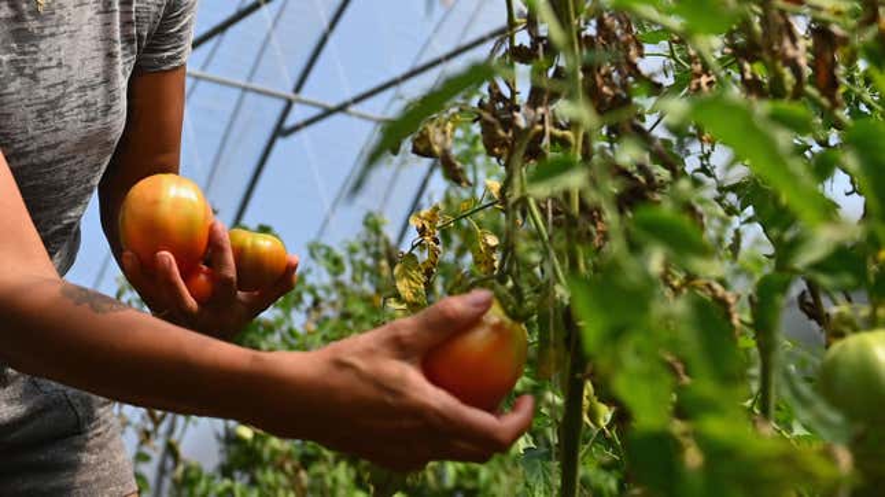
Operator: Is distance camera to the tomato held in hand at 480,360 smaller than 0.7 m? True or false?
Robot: false
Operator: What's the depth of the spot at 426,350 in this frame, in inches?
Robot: 47.0 in
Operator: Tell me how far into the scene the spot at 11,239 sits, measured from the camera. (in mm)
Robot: 1353 mm
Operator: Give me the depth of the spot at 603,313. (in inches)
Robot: 38.0 in
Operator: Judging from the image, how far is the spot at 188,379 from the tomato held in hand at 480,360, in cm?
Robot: 20.6 cm
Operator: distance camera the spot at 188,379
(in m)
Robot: 1.239 m
